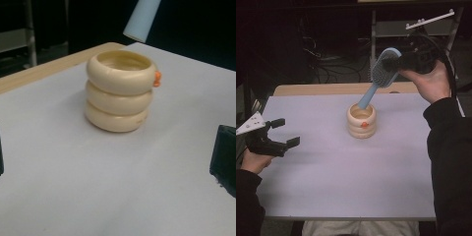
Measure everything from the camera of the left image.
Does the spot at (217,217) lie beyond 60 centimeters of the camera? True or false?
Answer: false
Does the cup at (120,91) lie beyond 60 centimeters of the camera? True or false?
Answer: false
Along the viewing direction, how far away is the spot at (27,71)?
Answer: 50.1 centimeters
